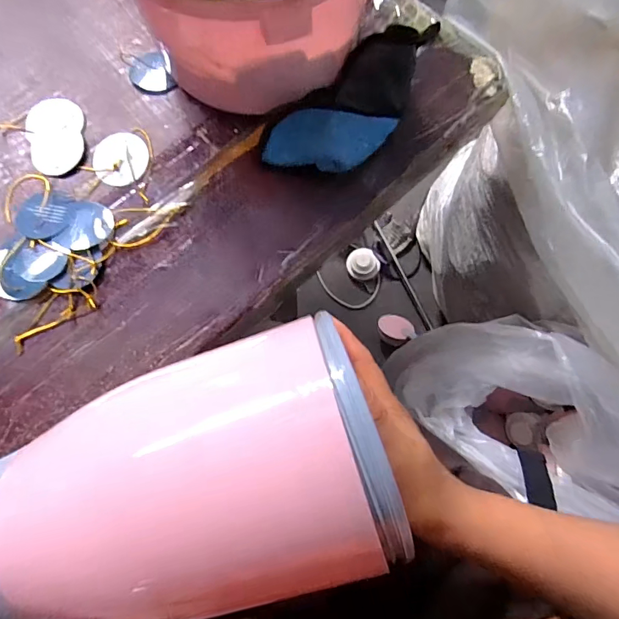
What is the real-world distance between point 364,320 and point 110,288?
2.631ft

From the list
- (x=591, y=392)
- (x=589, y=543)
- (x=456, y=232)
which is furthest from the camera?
(x=456, y=232)

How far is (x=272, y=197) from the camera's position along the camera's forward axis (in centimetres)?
39.7

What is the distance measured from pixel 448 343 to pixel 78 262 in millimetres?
408

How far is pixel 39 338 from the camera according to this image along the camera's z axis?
35.9 cm

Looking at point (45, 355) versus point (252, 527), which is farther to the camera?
point (45, 355)

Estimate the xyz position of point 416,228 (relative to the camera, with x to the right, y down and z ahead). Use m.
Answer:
(0.280, -0.211, 1.134)

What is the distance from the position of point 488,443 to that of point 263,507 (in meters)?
0.352

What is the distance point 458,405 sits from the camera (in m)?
0.535

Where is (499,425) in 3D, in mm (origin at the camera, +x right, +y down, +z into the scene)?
(315, 193, 718)

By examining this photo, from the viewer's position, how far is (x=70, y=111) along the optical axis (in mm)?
417

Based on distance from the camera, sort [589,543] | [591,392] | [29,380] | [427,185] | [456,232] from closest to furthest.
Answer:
1. [589,543]
2. [29,380]
3. [591,392]
4. [456,232]
5. [427,185]

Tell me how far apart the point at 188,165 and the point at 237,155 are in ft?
0.150

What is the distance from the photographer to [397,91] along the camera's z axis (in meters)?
0.401

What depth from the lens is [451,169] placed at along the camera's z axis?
1.039m

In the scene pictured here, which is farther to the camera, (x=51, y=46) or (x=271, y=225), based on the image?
(x=51, y=46)

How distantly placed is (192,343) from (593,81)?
0.463 meters

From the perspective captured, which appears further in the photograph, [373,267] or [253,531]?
[373,267]

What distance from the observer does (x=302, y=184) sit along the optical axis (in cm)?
39.9

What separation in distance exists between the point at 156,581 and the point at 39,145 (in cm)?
38.8

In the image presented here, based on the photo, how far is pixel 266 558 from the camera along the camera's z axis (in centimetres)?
23.1

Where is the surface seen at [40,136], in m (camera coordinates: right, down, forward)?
(-0.255, -0.164, 0.410)

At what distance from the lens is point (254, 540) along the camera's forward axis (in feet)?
0.763
